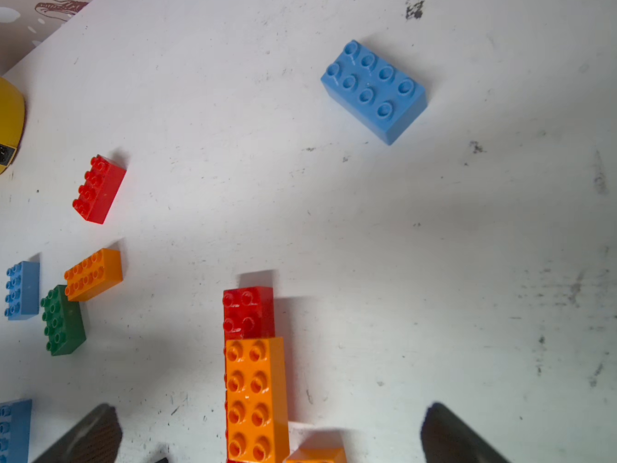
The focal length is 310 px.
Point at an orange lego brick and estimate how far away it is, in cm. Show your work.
Position in the image: (96, 274)
Opposite edges: (64, 291), (120, 259)
Apparent size = sqrt((120 - 64)^2 + (291 - 259)^2) = 64 px
Real size: about 6.6 cm
Depth = focal length * real size / apparent size = 310 * 6.6 / 64 = 32.0 cm
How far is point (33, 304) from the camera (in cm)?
38.5
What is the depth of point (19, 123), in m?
0.484
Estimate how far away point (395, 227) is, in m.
0.195
